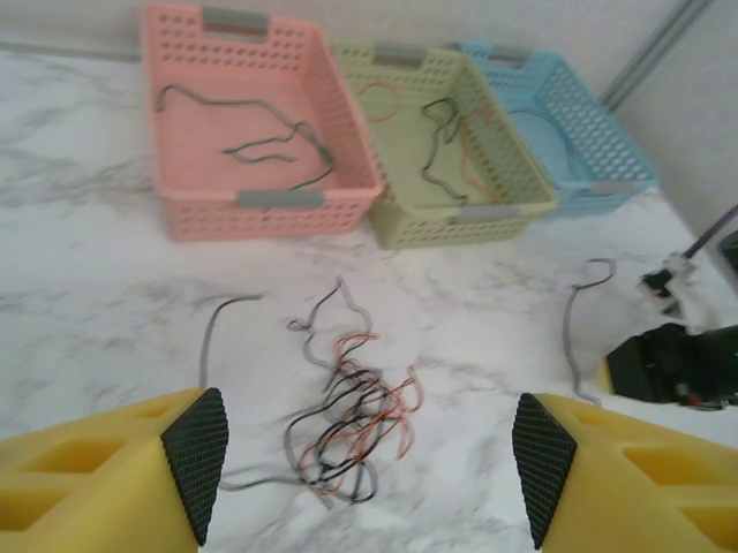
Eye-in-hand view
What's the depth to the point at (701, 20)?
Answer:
75.2 cm.
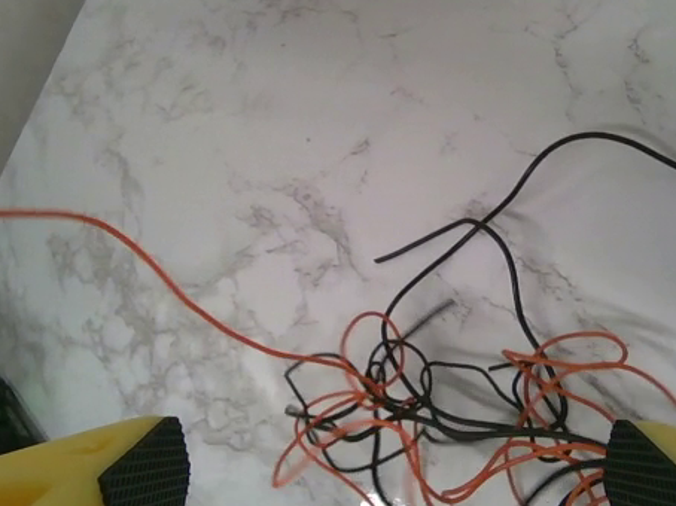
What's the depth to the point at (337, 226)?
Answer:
32.8 cm.
